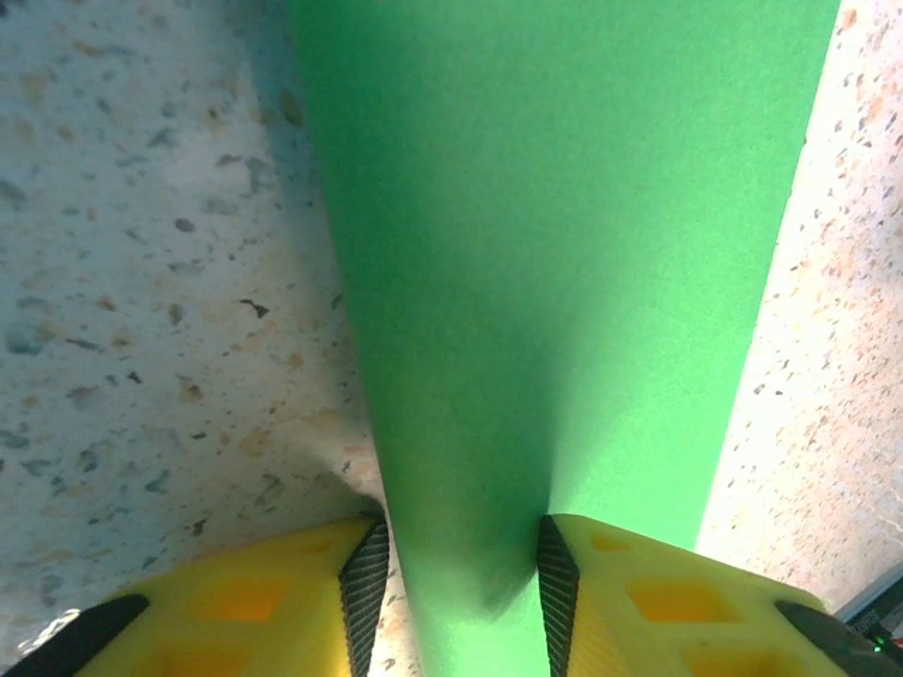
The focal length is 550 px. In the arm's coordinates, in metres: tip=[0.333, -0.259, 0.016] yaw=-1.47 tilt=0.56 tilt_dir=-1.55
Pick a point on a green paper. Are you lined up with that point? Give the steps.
Green paper: pixel (556, 177)
Where the gripper would land: (449, 527)
Gap right in the image ≈ 0.017 m
Gap up in the image ≈ 0.059 m
Image right, in the arm's axes = (cos(yaw), sin(yaw)) = (cos(-1.47), sin(-1.47)) = (0.101, -0.995)
Image up, in the arm's axes = (-sin(yaw), cos(yaw)) = (0.995, 0.101)
Move = gap right * image right + gap up * image up = 0.017 * (0.101, -0.995) + 0.059 * (0.995, 0.101) = (0.060, -0.011) m
Goal = tip + move = (0.333, -0.259) + (0.060, -0.011) = (0.393, -0.270) m
Distance to move = sqrt(0.060^2 + (-0.011)^2) = 0.061 m
Lined up (within 0.02 m)? 0.061 >= 0.02, so no
